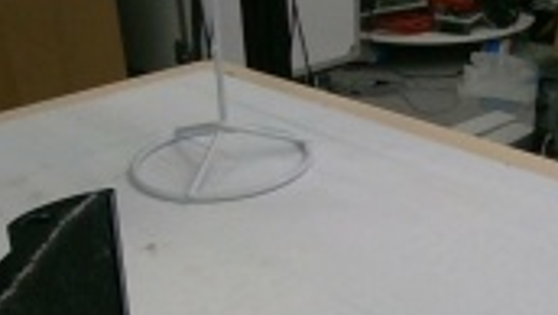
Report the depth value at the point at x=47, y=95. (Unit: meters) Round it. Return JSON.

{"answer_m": 2.12}

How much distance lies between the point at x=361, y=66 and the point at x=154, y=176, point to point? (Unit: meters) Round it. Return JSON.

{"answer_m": 2.50}

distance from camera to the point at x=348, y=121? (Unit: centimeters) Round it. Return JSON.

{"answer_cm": 62}

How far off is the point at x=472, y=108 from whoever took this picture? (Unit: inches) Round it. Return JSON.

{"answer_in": 96}

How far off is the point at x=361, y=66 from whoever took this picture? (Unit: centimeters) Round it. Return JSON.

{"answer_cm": 297}

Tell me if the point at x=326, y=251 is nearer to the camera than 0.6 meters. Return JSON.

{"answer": true}

